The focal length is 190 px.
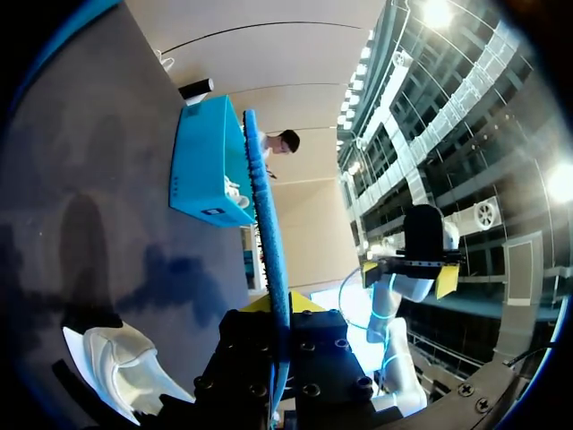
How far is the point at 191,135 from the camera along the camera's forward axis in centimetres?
39.5

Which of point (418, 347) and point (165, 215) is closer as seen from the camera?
point (165, 215)

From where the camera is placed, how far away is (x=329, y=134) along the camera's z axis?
238.2cm

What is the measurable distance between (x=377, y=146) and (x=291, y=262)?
5.910m

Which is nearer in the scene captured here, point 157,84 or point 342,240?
point 157,84

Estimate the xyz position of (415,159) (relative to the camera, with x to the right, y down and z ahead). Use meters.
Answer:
(3.599, -1.653, 4.101)

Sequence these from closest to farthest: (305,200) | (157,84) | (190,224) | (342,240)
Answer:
(157,84), (190,224), (342,240), (305,200)

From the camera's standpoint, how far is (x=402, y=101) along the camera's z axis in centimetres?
438.0

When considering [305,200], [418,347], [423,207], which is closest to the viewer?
[423,207]

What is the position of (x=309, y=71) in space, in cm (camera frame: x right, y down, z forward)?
(23.2, -140.0, 137.9)

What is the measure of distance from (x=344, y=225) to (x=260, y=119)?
1.787 m

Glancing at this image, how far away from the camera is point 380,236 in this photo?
6588mm

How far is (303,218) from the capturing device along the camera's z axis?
2652mm

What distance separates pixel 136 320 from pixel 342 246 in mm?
2471

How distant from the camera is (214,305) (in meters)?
0.521

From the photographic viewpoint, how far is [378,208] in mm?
6800

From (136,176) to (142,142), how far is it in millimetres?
74

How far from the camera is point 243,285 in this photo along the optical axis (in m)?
0.924

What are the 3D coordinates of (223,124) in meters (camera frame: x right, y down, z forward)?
(-0.146, -0.223, 0.393)

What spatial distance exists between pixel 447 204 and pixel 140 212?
579.6 cm

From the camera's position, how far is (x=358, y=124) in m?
6.191

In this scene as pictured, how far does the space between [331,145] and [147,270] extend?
8.757 feet

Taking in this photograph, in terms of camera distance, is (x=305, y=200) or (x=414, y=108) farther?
(x=414, y=108)
